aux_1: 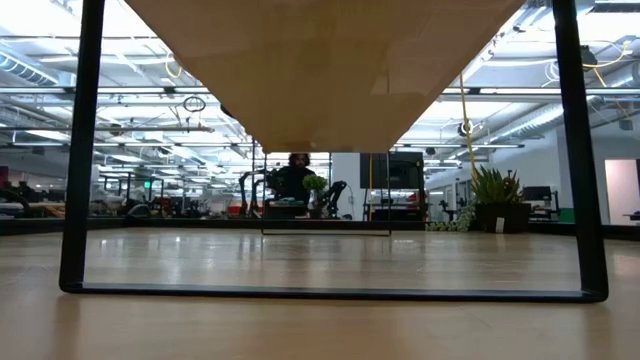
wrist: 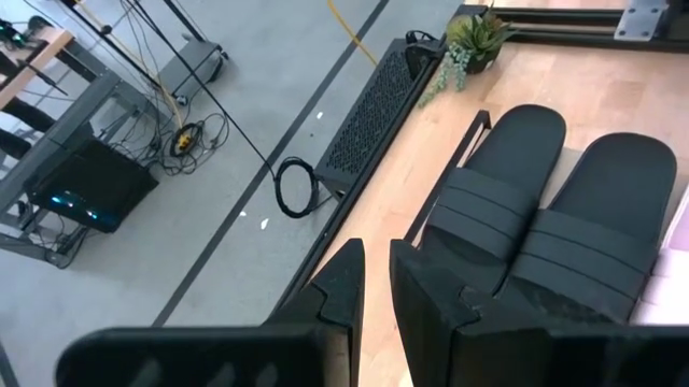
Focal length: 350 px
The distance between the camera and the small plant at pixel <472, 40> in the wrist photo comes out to 0.61 m.
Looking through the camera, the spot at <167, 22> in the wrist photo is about 3.01 m away.
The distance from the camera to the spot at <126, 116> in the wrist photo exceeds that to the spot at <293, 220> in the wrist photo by 0.74 m.
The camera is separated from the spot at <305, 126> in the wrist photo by 2.09 m.
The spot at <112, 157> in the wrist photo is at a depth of 2.09 m.
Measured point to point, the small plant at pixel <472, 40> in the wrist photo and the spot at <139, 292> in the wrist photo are 2.01 m apart.
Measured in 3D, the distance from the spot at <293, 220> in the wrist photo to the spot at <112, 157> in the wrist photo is 1.26 m.
